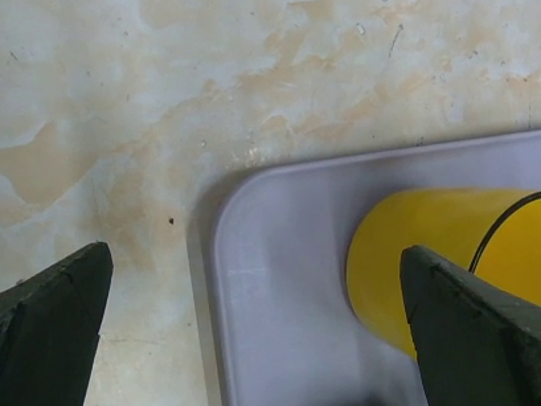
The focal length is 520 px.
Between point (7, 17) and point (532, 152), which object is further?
point (532, 152)

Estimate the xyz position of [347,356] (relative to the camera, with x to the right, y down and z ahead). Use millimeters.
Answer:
(39, 78, 266)

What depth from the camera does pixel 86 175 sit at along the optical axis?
210 millimetres

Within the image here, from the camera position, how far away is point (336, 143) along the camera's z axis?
25.9 cm

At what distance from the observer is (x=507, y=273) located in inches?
10.08

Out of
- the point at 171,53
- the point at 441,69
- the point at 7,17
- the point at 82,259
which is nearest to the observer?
the point at 82,259

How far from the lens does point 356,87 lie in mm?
262

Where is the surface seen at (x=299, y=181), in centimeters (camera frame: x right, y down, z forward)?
(1.4, -1.0, 24.8)

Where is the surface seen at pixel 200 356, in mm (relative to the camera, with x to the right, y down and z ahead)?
(-32, 70, 236)

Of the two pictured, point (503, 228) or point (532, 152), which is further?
point (532, 152)

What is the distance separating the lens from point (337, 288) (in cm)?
26.1

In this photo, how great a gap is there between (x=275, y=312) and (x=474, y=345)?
0.502 ft

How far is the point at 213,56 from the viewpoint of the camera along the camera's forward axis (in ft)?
0.754

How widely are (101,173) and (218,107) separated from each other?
0.060 m

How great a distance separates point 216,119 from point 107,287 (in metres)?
0.106

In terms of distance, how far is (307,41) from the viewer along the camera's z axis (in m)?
0.249

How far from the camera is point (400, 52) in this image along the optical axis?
27.2 cm

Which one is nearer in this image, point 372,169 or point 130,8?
point 130,8

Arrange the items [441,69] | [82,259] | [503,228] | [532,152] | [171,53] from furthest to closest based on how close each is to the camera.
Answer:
[532,152]
[441,69]
[503,228]
[171,53]
[82,259]

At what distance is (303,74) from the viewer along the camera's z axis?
249mm

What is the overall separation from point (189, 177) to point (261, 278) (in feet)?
0.190

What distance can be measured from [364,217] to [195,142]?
0.313ft

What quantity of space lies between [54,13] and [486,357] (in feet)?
0.637
